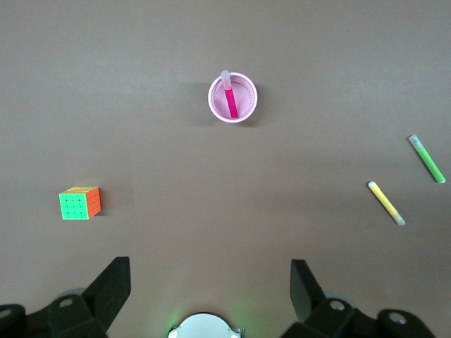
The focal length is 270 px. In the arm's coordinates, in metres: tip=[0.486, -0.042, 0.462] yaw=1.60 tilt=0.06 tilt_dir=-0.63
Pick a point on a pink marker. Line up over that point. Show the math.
Pink marker: pixel (224, 74)
Spot straight below the gripper: (230, 171)
Error right in the picture ≈ -0.006 m
Error up in the picture ≈ 0.188 m
Picture right, in the arm's axes = (cos(yaw), sin(yaw)) = (cos(1.60), sin(1.60)) = (-0.029, 1.000)
Picture up, in the arm's axes = (-sin(yaw), cos(yaw)) = (-1.000, -0.029)
Move = error right × picture right + error up × picture up = -0.006 × (-0.029, 1.000) + 0.188 × (-1.000, -0.029) = (-0.188, -0.011) m
Target = tip + move = (0.486, -0.042) + (-0.188, -0.011) = (0.298, -0.053) m
Length of the move = √((-0.188)² + (-0.011)²) = 0.188 m
Lined up to begin with (within 0.02 m)? 0.188 ≥ 0.02, so no
